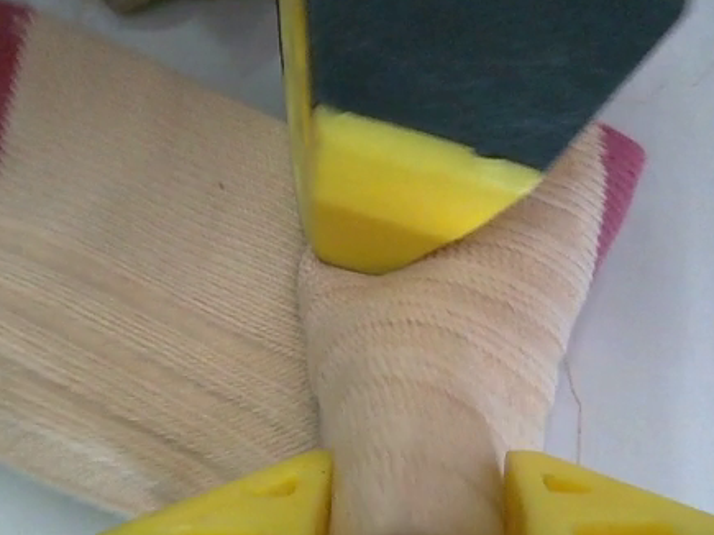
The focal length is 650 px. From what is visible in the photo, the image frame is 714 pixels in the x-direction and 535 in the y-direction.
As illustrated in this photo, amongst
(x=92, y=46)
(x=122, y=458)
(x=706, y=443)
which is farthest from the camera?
(x=706, y=443)

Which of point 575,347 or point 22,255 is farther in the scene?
point 575,347

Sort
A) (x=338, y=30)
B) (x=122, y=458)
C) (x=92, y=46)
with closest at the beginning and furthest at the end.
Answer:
(x=338, y=30)
(x=122, y=458)
(x=92, y=46)

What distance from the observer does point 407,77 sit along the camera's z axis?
0.082 m

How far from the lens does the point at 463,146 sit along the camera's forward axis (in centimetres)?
8.9

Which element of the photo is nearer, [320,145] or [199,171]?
[320,145]

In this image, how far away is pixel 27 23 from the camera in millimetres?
131

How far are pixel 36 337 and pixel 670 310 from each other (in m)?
0.152

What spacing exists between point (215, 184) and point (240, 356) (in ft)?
0.115

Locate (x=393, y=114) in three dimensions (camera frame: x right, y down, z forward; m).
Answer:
(0.005, -0.021, 0.086)

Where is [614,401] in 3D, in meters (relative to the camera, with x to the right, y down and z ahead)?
(0.063, 0.033, 0.155)

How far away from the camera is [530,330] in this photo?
11.2cm

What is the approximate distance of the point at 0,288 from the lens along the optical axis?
11.5 centimetres

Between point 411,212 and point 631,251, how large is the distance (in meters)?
0.101

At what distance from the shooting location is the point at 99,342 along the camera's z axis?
11.6 centimetres

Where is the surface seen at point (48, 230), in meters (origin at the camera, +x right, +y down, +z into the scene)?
(-0.056, -0.007, 0.121)

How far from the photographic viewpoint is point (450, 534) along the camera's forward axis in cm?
8.0

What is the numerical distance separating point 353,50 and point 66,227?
2.76 inches

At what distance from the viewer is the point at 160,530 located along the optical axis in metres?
0.073

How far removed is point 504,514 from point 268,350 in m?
0.054

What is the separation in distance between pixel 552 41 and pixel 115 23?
0.105 metres

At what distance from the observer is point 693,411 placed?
0.531 feet

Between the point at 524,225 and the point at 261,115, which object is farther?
the point at 261,115
